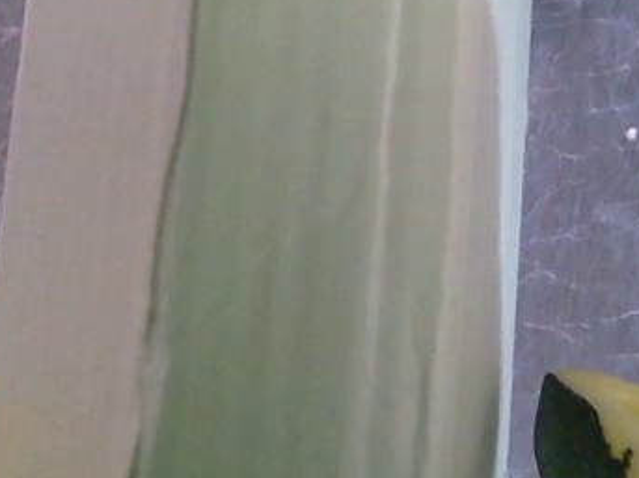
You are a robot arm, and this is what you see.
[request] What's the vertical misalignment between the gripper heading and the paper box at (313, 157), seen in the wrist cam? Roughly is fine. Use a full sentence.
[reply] In the gripper's frame, the paper box at (313, 157)'s up/down displacement from the approach line is 0.04 meters up.
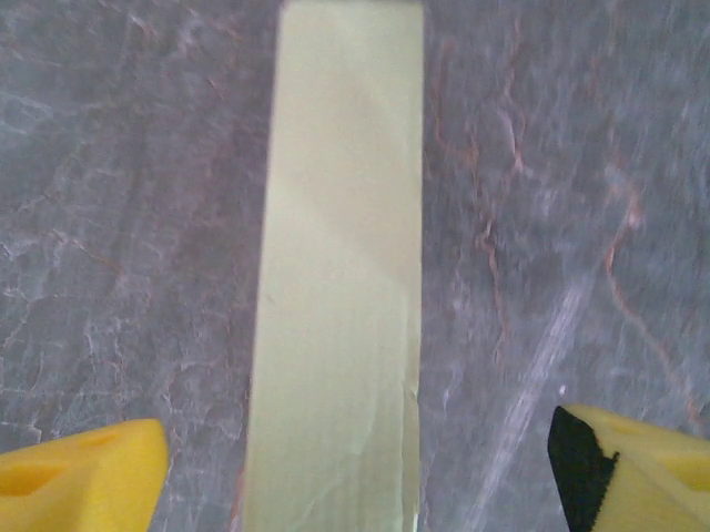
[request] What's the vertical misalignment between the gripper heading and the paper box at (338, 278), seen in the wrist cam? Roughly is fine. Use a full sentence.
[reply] In the gripper's frame, the paper box's up/down displacement from the approach line is 0.02 meters up.
